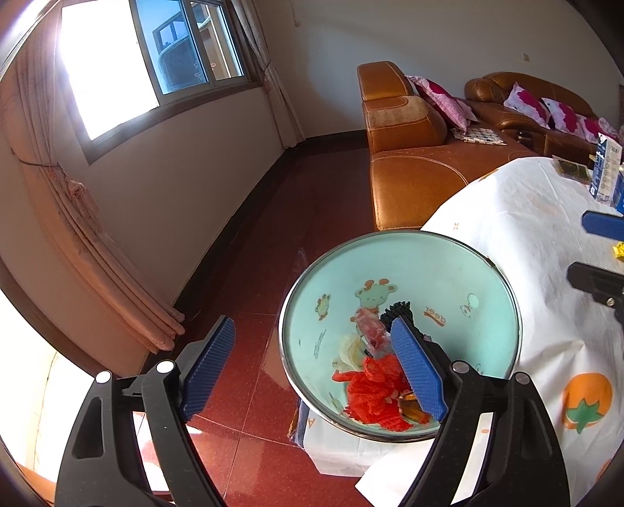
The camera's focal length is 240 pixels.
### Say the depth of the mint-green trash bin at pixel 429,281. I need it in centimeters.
28.7cm

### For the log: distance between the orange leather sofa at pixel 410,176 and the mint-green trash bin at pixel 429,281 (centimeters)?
64.8cm

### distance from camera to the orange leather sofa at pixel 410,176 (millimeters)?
805mm

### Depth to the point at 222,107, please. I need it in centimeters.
136.6cm

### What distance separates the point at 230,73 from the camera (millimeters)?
1591mm

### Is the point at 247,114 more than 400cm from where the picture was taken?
No

